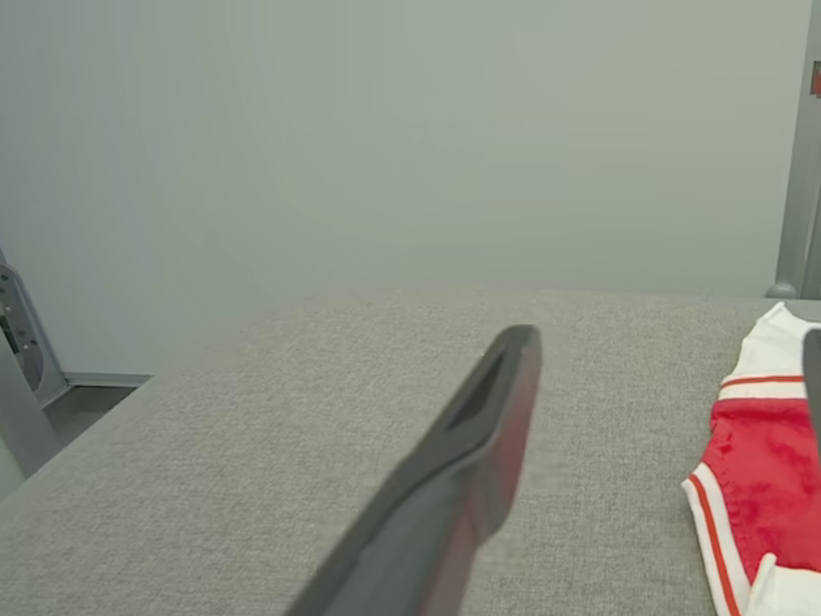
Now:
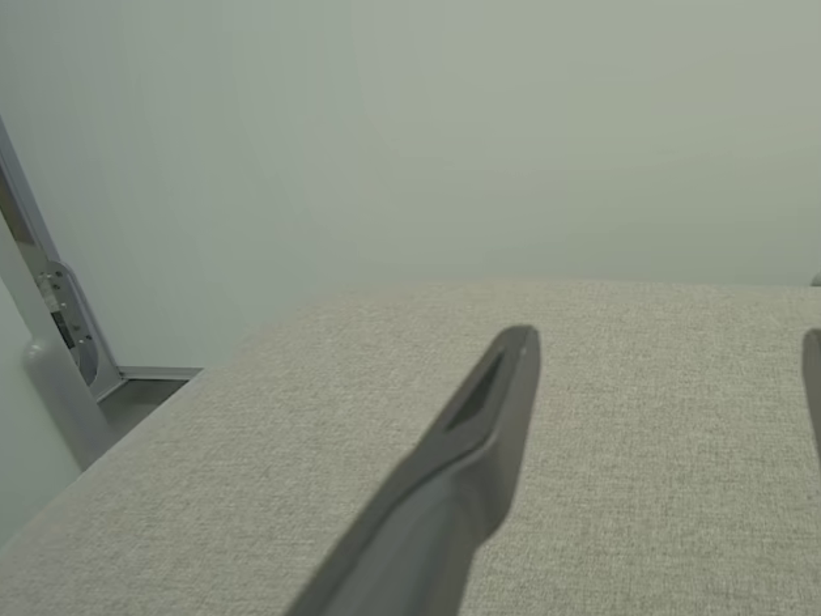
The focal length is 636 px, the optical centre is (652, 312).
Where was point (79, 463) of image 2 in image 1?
[22, 467]
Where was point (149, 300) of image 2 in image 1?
[98, 305]
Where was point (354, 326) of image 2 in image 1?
[311, 331]
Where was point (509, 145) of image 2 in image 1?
[470, 156]
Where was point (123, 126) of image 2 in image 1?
[76, 128]
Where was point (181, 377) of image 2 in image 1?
[128, 384]
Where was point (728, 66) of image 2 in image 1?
[685, 84]
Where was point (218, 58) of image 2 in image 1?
[177, 62]
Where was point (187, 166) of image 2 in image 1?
[142, 170]
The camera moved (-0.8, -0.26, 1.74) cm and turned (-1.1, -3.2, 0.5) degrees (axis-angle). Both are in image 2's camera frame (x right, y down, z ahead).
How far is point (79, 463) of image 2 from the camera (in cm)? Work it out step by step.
Match in image 1: (22, 467)
Lens distortion: too large to triangulate
Estimated depth ≈ 66.1 cm
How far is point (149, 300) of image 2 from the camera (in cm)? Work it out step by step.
Match in image 1: (98, 305)
Lens distortion: too large to triangulate
Estimated depth ≈ 83.1 cm
